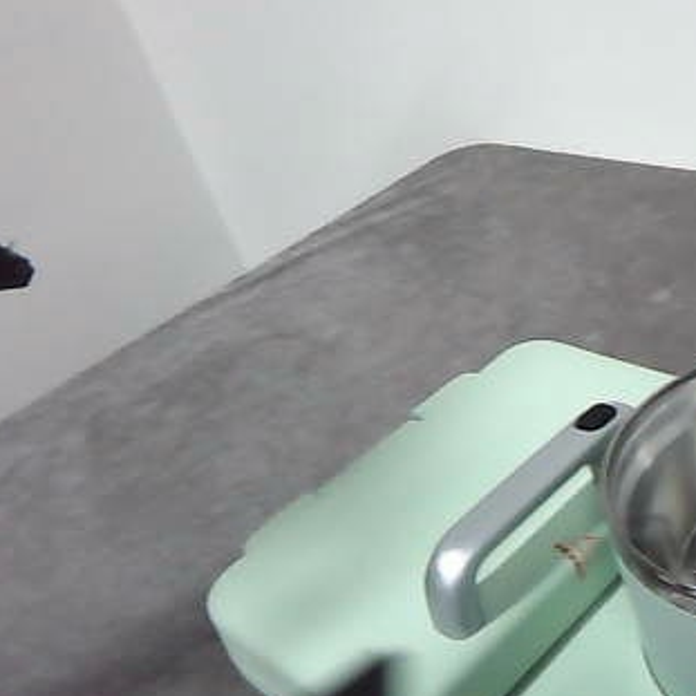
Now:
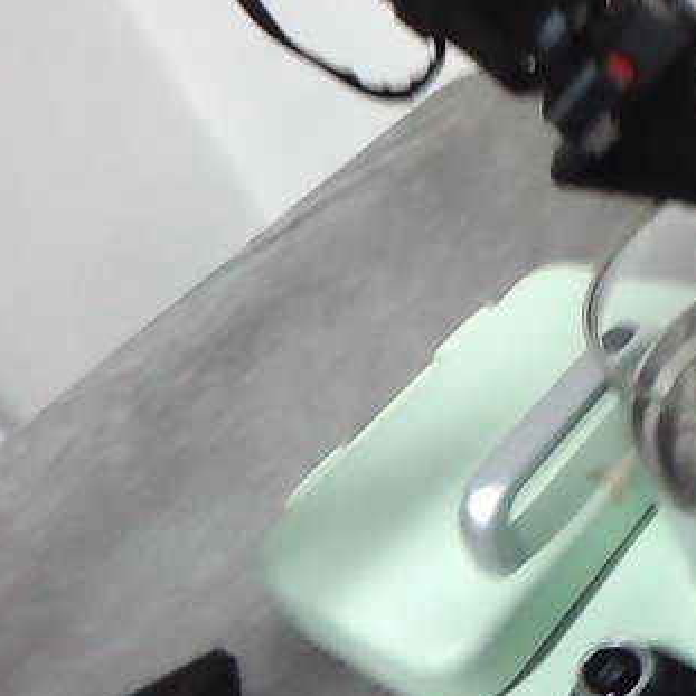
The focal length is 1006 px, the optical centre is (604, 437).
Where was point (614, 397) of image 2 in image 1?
[591, 471]
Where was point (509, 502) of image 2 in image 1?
[476, 565]
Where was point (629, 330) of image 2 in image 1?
[612, 407]
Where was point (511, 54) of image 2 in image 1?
moved
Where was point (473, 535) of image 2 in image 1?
[437, 594]
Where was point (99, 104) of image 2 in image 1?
[93, 132]
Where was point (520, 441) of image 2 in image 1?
[490, 506]
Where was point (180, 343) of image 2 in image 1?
[147, 375]
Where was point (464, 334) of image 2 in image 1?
[441, 397]
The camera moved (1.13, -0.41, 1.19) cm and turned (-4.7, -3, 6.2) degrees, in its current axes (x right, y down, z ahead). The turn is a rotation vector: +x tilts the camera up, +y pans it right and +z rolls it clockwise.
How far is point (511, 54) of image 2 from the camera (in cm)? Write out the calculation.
In image 1: it moved, so can't triangulate
Depth ≈ 33.6 cm
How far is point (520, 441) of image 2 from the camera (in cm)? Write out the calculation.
In image 1: (490, 506)
Lens distortion: small
With the camera's turn undone = (490, 506) rotated by (4.7, 3, -6.2) degrees = (547, 432)
Parallax in x = 547 − 520 = 27 px
Pixels from centre = 547 − 604 = -57 px
Depth = (focal length × move right − pixels from centre × move ahead) ÷ parallax = (1006 × 1.13 − (-57) × 1.19) ÷ 27 = (1136.78 − (-67.83)) ÷ 27 = 1204.61 ÷ 27 = 44.6 cm
